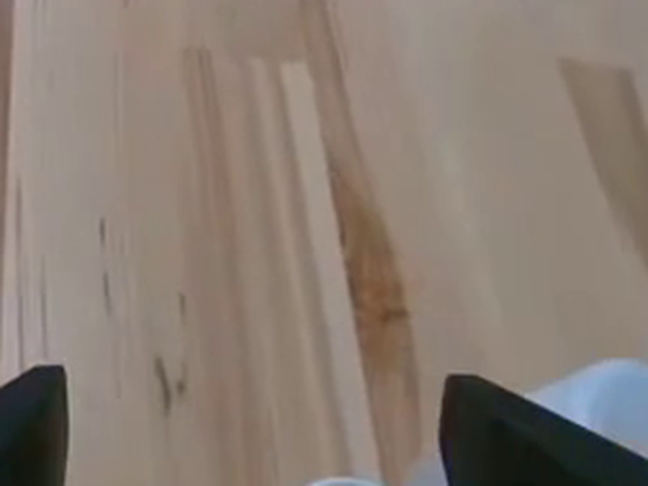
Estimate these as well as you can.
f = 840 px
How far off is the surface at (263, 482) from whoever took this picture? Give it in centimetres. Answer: 18.4
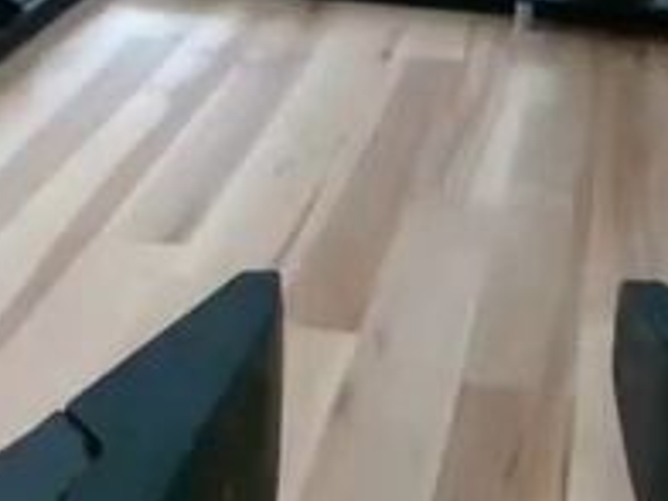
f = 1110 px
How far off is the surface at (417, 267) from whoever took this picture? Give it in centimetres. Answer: 49.2
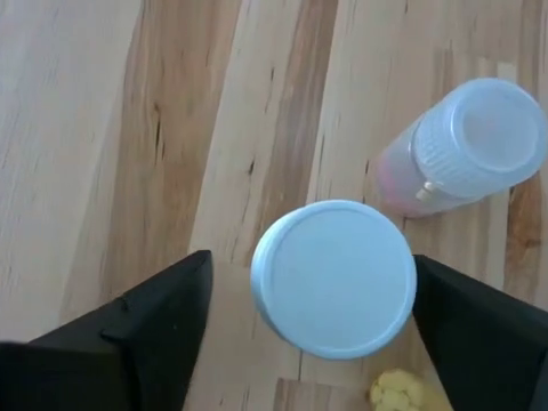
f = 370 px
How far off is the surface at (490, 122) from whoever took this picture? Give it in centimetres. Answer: 10.2
